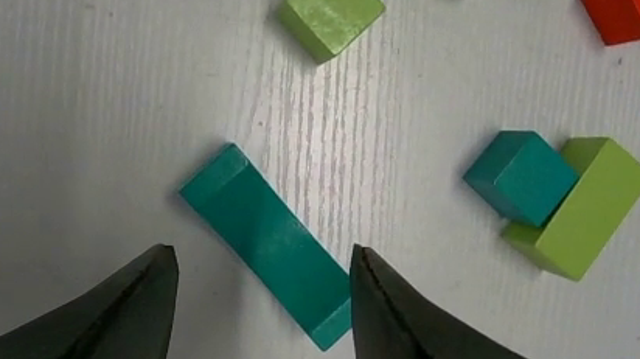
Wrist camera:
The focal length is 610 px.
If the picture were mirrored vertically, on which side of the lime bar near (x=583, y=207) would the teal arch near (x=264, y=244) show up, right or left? Left
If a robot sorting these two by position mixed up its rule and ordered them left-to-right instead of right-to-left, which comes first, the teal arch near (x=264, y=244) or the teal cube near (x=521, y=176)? The teal arch
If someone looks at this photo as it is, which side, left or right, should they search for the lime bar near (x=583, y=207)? Right
